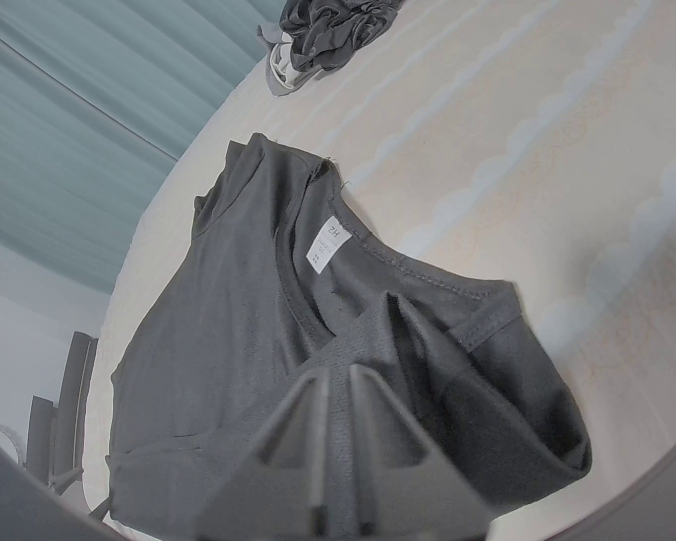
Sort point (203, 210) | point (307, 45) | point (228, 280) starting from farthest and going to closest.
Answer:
point (203, 210) → point (307, 45) → point (228, 280)

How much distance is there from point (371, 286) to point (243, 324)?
11.6cm

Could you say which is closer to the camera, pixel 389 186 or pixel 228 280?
pixel 389 186

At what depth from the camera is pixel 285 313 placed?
0.533 ft

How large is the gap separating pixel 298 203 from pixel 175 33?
1.558 m

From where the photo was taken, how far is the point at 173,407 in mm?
222

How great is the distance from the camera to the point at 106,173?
1.241 meters

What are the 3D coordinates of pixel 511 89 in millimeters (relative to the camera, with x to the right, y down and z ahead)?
(112, -111, 120)

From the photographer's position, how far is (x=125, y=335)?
1.624ft

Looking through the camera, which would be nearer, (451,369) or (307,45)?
(451,369)

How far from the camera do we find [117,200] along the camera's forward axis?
1408 millimetres

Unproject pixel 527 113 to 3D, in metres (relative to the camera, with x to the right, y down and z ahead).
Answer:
(0.110, -0.086, 0.109)

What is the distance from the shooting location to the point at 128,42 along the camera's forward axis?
0.774 m

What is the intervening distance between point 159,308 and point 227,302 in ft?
0.736

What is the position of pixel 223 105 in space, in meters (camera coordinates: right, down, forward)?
(-0.503, -0.704, 0.913)

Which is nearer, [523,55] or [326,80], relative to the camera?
[523,55]

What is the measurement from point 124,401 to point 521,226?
57.4cm

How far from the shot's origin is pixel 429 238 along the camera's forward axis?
130 mm

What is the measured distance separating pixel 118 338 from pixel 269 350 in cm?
65.8

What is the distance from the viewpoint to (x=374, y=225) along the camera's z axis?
0.156 meters

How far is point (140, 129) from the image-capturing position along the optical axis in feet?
3.759

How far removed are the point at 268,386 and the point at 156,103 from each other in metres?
1.699

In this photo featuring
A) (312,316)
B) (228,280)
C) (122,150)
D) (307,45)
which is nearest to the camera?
(312,316)
